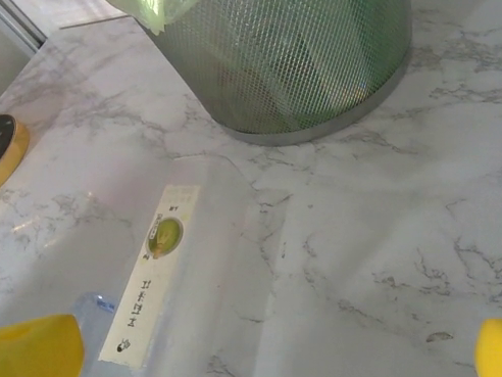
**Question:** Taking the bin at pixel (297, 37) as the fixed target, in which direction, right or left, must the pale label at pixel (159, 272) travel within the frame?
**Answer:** right

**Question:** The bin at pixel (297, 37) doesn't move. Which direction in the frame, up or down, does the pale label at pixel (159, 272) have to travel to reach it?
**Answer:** up

